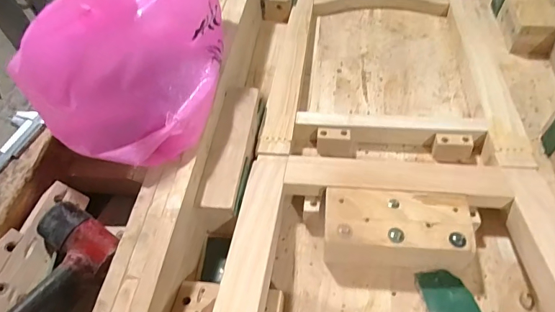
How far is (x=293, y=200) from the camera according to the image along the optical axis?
1.909 feet

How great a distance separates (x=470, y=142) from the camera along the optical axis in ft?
1.911

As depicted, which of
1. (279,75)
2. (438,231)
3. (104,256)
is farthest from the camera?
(279,75)

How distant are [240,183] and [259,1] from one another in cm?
44.8

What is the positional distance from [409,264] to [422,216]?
70 millimetres

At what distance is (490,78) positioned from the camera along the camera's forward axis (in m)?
0.651

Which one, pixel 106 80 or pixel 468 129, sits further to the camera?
pixel 468 129

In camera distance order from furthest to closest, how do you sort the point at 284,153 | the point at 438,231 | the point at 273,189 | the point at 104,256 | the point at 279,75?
the point at 279,75 → the point at 284,153 → the point at 273,189 → the point at 438,231 → the point at 104,256

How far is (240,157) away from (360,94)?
0.906 ft

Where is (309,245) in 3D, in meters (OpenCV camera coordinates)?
(0.043, 0.121, 0.541)

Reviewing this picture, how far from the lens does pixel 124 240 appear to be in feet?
1.424

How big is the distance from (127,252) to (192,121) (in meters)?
0.169

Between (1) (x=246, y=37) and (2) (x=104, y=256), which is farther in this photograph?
(1) (x=246, y=37)

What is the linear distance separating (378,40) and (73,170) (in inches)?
23.20

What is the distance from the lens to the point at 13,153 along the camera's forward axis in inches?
19.96

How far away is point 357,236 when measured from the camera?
47.3cm

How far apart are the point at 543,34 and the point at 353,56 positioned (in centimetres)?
32.5

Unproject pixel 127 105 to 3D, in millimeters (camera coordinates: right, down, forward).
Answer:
(-175, -59, 468)

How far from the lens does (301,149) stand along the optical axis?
63.6 cm

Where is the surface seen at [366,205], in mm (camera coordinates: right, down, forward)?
(111, 62, 495)

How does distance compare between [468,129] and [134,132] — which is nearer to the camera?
[134,132]

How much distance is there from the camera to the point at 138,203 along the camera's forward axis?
46.0 cm

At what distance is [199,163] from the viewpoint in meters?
0.507
